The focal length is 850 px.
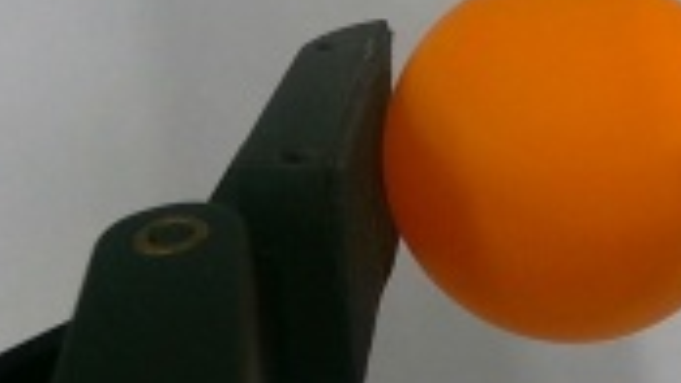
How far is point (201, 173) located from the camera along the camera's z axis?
0.203 metres

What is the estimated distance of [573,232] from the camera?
0.281 feet

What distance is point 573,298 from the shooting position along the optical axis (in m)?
0.089

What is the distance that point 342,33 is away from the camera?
0.112 meters

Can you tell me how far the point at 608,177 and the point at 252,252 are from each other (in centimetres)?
3.6

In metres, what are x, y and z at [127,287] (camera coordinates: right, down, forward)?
(-0.016, 0.007, 0.072)

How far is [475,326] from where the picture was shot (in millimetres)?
184

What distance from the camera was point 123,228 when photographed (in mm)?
79

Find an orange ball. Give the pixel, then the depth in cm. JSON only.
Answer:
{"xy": [573, 154], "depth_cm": 8.5}

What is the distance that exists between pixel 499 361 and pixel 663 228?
0.103m

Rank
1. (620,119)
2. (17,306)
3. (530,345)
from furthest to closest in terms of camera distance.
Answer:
(17,306) → (530,345) → (620,119)

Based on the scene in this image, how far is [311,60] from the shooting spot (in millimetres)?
102

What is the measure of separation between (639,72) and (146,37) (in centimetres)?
14.7

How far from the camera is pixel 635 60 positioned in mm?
86

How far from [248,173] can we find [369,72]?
0.025 metres

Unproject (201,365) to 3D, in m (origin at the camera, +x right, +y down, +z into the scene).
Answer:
(-0.009, 0.012, 0.063)

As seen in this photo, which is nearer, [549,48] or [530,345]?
[549,48]

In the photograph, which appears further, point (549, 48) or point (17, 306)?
point (17, 306)
